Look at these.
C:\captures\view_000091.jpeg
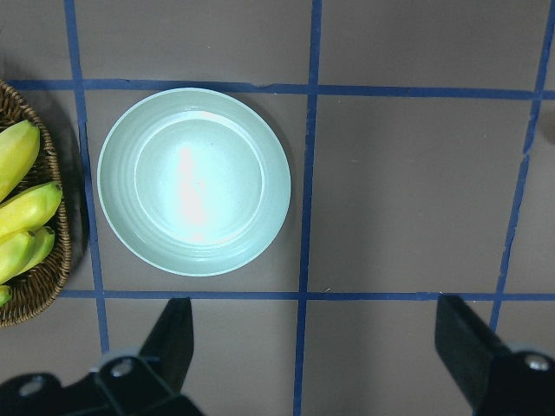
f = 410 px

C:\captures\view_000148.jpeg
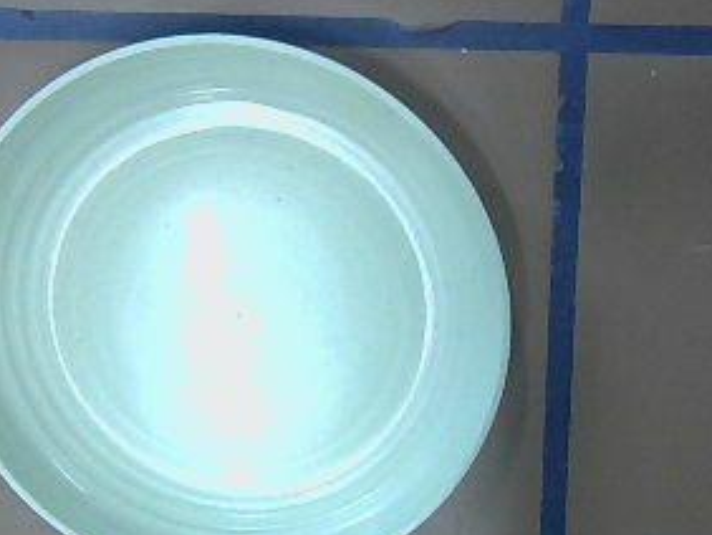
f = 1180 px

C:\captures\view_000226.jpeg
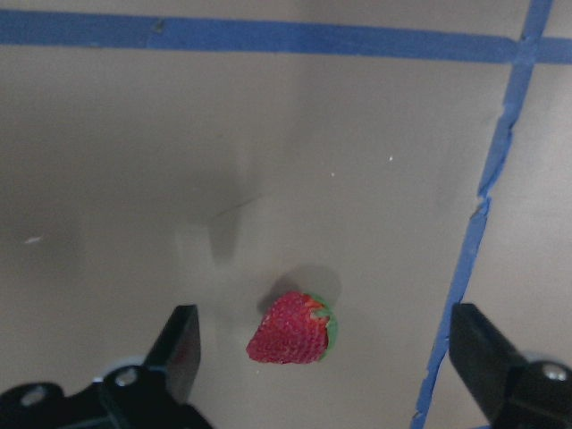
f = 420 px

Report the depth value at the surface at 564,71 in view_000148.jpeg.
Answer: 41.5 cm
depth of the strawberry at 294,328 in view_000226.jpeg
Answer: 16.9 cm
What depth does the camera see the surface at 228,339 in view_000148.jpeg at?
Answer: 43.6 cm
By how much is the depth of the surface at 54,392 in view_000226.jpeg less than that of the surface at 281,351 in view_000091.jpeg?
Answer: 40.7 cm
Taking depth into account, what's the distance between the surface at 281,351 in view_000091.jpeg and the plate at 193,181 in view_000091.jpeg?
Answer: 23.6 cm
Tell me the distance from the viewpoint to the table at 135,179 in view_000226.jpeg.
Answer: 15.1 cm
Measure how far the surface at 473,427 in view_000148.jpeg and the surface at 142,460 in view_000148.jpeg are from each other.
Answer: 12.3 cm
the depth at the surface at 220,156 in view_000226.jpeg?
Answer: 15.4 cm
